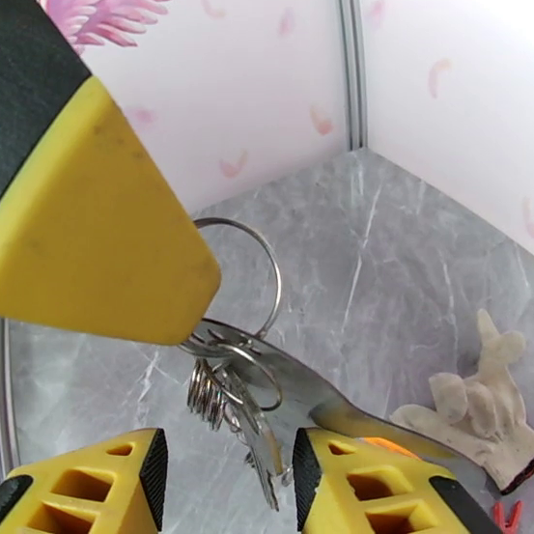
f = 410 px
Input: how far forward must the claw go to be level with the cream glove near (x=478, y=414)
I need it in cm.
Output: 12.6
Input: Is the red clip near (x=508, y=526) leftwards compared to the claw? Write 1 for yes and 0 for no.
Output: 0
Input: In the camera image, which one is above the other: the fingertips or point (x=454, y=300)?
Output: point (x=454, y=300)
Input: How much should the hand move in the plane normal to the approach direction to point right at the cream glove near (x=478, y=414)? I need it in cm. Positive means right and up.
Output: [22.4, -18.4]
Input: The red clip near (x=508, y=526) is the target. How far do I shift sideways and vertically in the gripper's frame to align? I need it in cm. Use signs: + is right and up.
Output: [24.0, -22.7]
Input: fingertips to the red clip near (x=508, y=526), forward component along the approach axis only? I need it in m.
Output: 0.014
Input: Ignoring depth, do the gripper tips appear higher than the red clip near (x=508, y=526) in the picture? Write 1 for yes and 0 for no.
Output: 1
